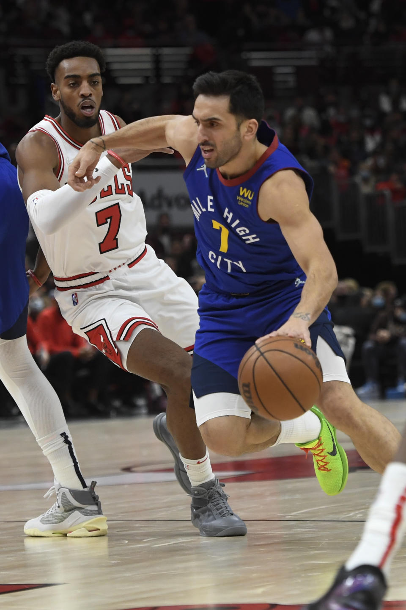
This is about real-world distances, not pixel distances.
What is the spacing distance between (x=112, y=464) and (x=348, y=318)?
14.7m

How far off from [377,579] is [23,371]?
16.2 feet

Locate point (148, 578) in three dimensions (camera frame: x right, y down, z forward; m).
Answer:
(-0.18, 0.93, 6.15)

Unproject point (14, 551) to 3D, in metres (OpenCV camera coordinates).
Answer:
(-0.80, 1.04, 7.64)

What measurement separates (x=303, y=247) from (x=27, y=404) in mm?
2631

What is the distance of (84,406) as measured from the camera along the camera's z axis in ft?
83.1

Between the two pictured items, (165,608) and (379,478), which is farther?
(379,478)

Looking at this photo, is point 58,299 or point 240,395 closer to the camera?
point 240,395

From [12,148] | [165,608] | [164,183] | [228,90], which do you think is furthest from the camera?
[164,183]

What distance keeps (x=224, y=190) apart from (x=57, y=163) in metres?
1.77

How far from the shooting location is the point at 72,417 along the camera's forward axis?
25000mm

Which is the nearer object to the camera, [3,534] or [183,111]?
[3,534]

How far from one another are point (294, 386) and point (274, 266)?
141cm

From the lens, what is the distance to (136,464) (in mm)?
13945

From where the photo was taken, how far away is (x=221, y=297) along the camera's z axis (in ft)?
26.5

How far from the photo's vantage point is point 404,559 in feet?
20.6

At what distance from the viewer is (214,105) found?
7.12 m

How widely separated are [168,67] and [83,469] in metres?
25.1

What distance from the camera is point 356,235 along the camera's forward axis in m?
35.2

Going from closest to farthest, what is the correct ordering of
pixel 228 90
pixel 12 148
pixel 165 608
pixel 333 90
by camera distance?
pixel 165 608 → pixel 228 90 → pixel 12 148 → pixel 333 90

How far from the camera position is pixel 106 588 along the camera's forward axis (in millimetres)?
5883

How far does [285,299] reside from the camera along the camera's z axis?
772 centimetres

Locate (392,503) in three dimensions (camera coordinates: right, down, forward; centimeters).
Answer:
(45, 47, 432)
